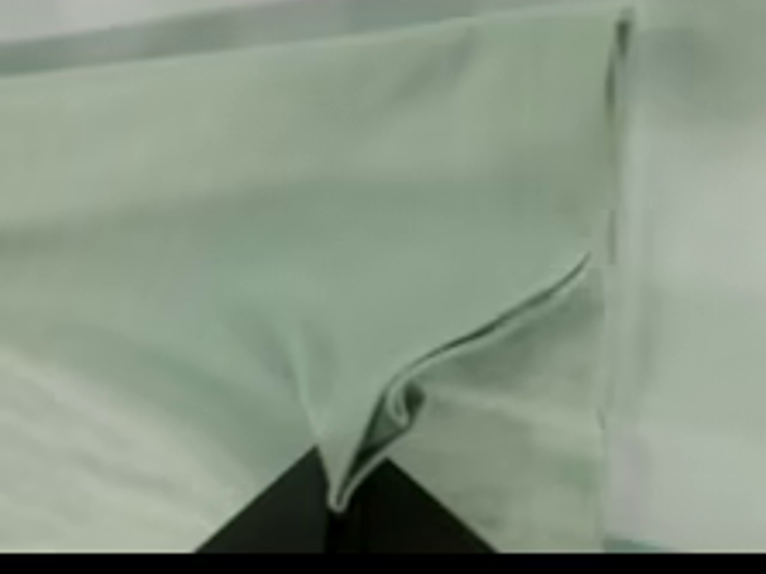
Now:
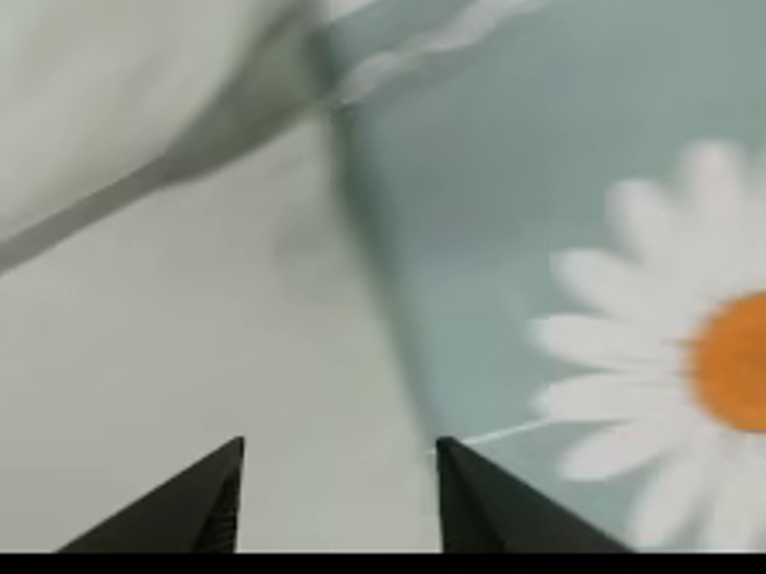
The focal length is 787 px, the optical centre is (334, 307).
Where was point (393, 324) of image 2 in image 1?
out of view
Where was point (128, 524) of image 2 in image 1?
on the gripper
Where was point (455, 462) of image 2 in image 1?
on the gripper
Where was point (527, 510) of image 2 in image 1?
on the gripper
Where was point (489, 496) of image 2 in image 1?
on the gripper
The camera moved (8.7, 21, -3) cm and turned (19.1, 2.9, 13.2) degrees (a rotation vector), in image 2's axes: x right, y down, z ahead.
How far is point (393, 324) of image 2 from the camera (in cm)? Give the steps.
Match in image 1: out of view, so can't triangulate
Estimated depth ≈ 26.7 cm
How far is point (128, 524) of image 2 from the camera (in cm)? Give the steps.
Match in image 1: it moves with the camera, so can't triangulate
Estimated depth ≈ 14.0 cm
